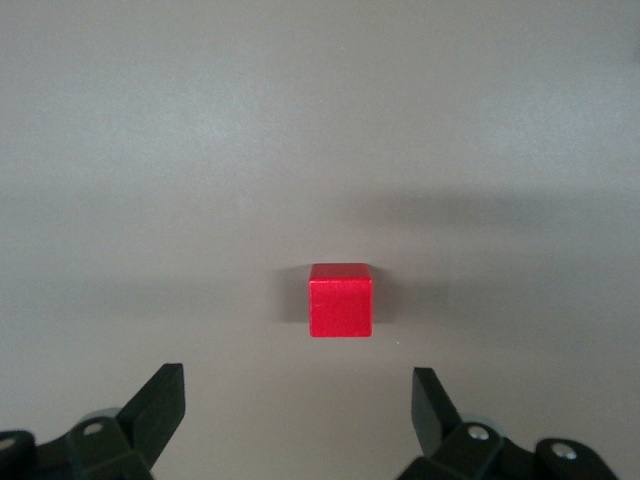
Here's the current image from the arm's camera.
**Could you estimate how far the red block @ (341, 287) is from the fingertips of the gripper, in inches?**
About 5.7 inches.

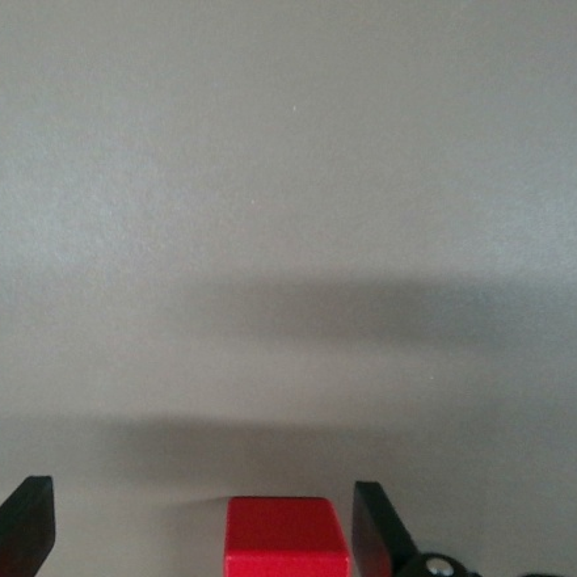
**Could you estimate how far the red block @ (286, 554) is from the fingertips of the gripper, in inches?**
About 2.2 inches.

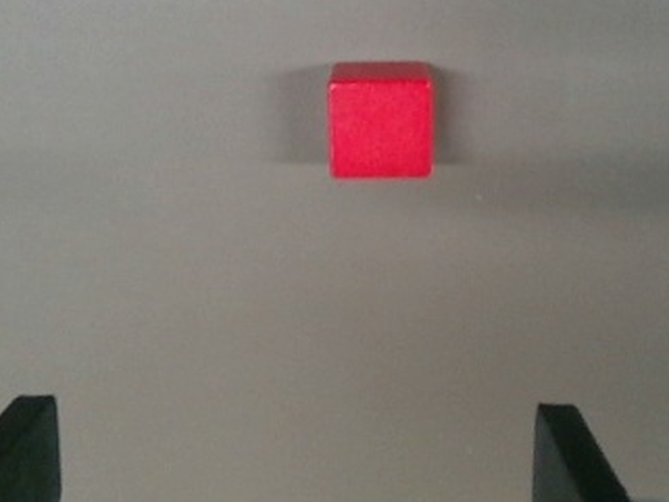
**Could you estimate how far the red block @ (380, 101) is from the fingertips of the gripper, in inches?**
About 9.5 inches.

